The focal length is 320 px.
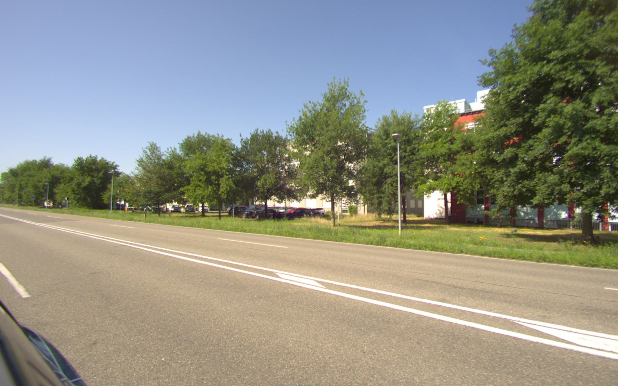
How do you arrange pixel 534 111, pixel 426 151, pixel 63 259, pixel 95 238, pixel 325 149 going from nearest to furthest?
pixel 63 259, pixel 95 238, pixel 534 111, pixel 325 149, pixel 426 151

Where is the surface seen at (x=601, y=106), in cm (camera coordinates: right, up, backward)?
(1240, 346, -1339)

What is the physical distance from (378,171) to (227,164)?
15854 mm

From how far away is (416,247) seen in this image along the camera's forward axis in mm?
11447

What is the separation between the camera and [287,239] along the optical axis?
1501 centimetres

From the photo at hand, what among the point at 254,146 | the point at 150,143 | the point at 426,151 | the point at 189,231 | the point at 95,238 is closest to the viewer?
the point at 95,238

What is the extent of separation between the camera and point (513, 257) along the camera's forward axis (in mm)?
9635

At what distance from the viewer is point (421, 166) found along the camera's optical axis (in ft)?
103

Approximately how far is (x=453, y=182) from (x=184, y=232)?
23.3m

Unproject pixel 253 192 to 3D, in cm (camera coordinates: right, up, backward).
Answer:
(-565, -3, -3603)

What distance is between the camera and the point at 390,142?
34640 millimetres

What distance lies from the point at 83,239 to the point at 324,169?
13732mm

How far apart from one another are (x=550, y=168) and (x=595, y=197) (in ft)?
15.0

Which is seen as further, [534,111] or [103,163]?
[103,163]

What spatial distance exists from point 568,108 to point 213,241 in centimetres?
1475

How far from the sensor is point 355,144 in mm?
21657

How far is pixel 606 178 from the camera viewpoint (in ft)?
41.0

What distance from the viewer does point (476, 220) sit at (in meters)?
37.7

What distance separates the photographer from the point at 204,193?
32.5 meters

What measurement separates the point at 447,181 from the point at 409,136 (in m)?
6.18

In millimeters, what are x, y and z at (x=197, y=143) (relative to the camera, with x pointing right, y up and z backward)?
(-14606, 6408, -44029)

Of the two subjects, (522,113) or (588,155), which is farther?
(522,113)

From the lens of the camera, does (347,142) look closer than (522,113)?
No
